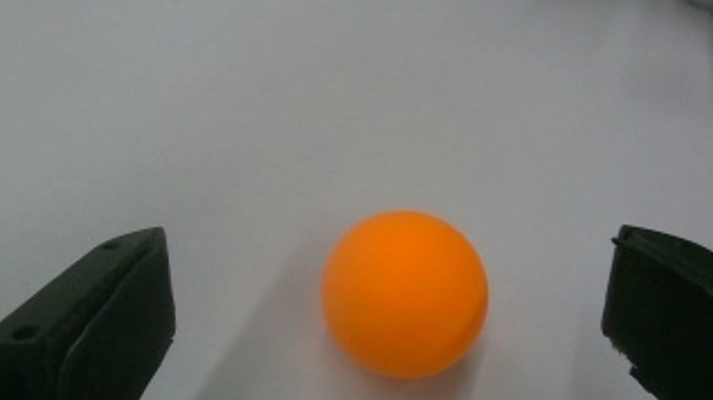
The ball sits 0.11 m from the camera.
For the ball, the width is 0.04 m.
